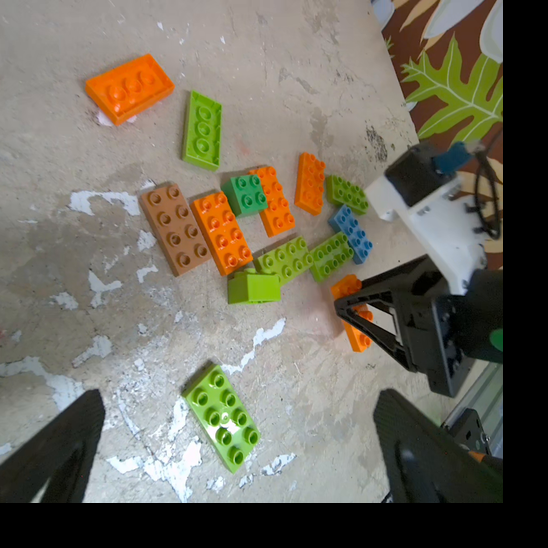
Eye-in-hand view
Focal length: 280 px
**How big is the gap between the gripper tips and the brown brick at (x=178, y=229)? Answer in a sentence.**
The brown brick at (x=178, y=229) lies roughly 14.8 cm from the fingertips.

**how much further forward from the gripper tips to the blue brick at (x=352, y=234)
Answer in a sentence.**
To be level with the blue brick at (x=352, y=234), the gripper must still advance 24.4 cm.

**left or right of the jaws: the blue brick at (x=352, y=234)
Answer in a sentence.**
The side of the gripper that the blue brick at (x=352, y=234) is on is the right.

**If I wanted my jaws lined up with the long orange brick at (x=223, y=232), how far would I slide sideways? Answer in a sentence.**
The left-right offset of the long orange brick at (x=223, y=232) with respect to the end effector is 1.7 cm left.

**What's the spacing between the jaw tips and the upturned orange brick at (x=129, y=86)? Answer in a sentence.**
The upturned orange brick at (x=129, y=86) lies roughly 22.7 cm from the fingertips.

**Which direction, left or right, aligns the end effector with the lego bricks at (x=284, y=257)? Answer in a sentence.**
The side of the gripper that the lego bricks at (x=284, y=257) is on is the right.

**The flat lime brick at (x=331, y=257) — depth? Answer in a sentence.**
Relative to the camera, the flat lime brick at (x=331, y=257) sits at a depth of 30.8 cm.

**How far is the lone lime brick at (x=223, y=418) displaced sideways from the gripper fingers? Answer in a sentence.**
Measured left/right from the fingertips, the lone lime brick at (x=223, y=418) sits 1.4 cm left.

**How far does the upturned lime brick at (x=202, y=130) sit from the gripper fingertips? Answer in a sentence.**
The gap from the gripper tips to the upturned lime brick at (x=202, y=130) is around 22.3 cm.

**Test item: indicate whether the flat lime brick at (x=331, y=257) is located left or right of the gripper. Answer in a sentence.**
From the hand's current position, the flat lime brick at (x=331, y=257) is to the right.

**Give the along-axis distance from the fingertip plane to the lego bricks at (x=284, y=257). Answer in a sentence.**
For the fingertips to be even with the lego bricks at (x=284, y=257), the arm must advance 17.2 cm.

